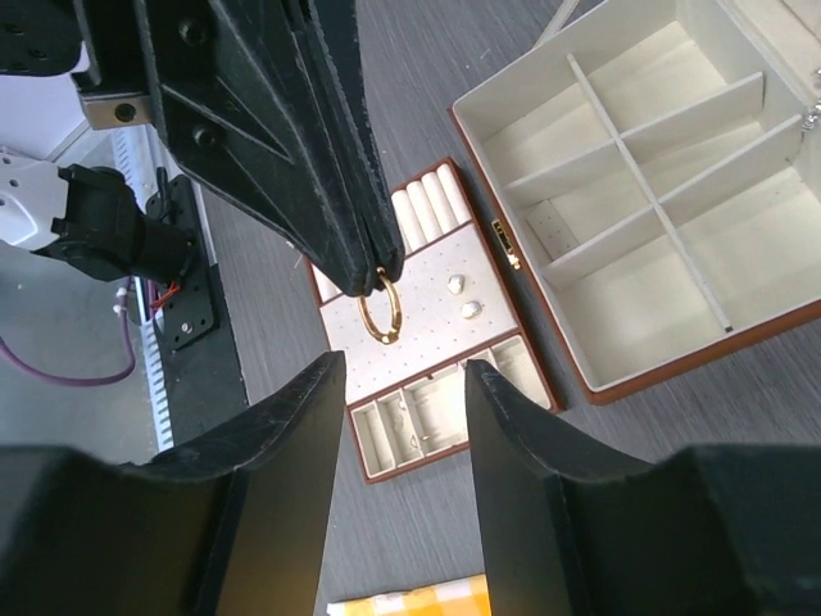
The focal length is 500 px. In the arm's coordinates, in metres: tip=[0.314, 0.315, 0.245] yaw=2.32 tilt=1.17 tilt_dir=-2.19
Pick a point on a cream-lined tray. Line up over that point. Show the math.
Cream-lined tray: at (643, 148)
Going straight down, the gripper lands at: (549, 408)
Offset right in the image ≈ 0.077 m
Offset up in the image ≈ 0.163 m
Image right, in the arm's axes = (cos(yaw), sin(yaw)) = (cos(2.32), sin(2.32)) = (-0.681, 0.732)
Image up, in the arm's axes = (-sin(yaw), cos(yaw)) = (-0.732, -0.681)
Move = offset right × image right + offset up × image up = 0.077 × (-0.681, 0.732) + 0.163 × (-0.732, -0.681) = (-0.172, -0.055) m
Target = tip + move = (0.314, 0.315) + (-0.172, -0.055) = (0.142, 0.260) m
Length of the move = √((-0.172)² + (-0.055)²) = 0.181 m
Lined up already (within 0.02 m)? 0.181 ≥ 0.02, so no
